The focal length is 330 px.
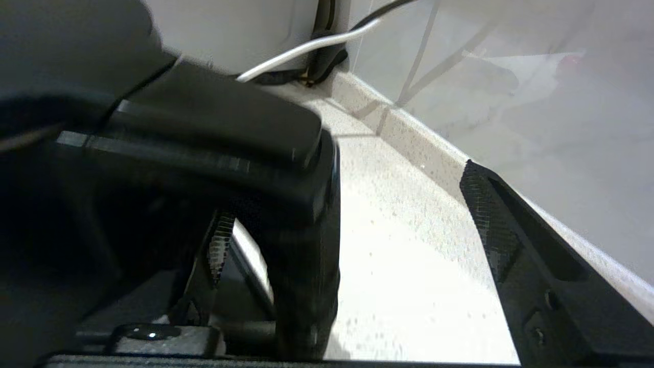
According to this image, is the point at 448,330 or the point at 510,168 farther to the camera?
the point at 510,168

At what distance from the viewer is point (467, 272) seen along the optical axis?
0.290 metres

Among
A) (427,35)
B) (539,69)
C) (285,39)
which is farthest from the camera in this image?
(285,39)

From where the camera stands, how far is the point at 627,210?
282 mm

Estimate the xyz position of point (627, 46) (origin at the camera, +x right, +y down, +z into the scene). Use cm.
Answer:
(23.2, -10.8, 25.3)

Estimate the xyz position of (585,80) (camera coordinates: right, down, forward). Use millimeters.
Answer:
(221, -90, 280)

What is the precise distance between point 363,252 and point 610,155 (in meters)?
0.230

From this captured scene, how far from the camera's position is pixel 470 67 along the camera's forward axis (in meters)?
0.354

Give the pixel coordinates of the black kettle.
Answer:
(214, 168)

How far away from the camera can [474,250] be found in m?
0.312

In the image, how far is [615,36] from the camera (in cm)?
25.7

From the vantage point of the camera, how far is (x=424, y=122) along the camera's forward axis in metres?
0.412

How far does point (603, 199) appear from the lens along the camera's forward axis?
11.53 inches

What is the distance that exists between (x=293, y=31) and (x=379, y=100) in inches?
6.14

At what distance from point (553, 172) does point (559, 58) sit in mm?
106

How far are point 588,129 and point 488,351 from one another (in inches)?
8.34

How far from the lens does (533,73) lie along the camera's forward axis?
310 mm

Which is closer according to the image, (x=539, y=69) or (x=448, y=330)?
(x=448, y=330)
